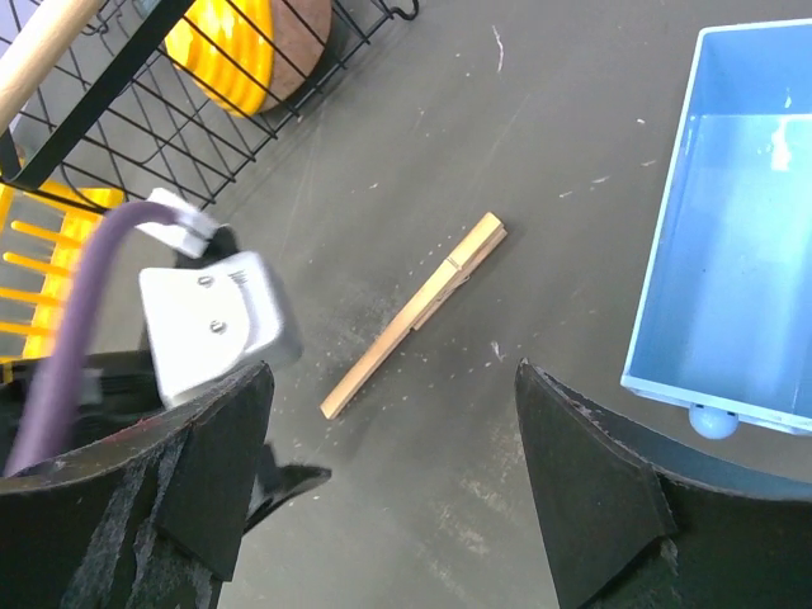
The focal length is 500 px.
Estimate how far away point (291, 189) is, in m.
0.423
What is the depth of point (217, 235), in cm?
18.0
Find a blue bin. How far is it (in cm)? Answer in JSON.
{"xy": [720, 349], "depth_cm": 25.2}
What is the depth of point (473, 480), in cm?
30.0
